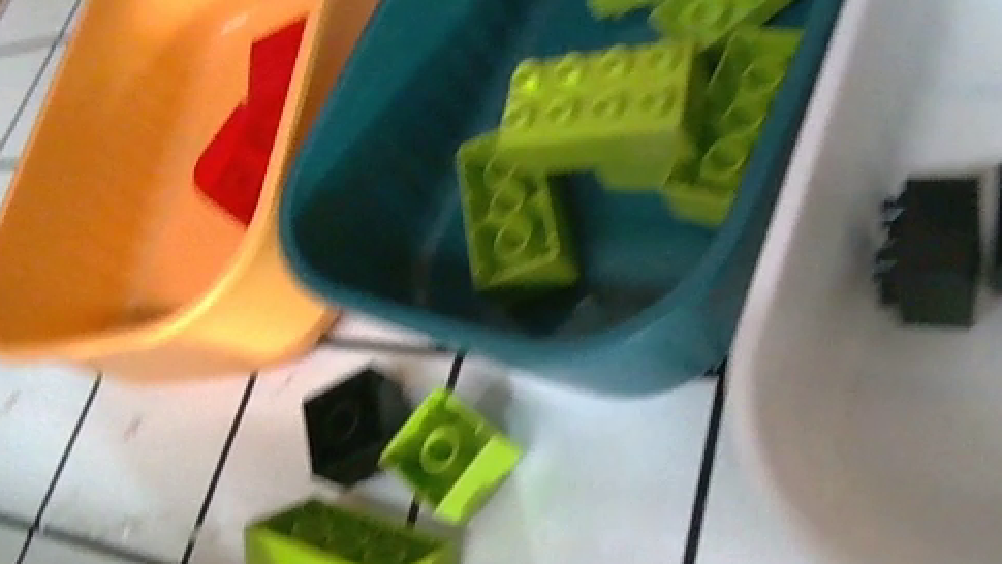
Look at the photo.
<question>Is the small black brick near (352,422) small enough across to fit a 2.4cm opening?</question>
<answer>no</answer>
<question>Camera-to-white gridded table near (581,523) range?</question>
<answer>roughly 25.6cm</answer>
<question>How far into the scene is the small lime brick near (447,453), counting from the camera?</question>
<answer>roughly 26.9cm</answer>
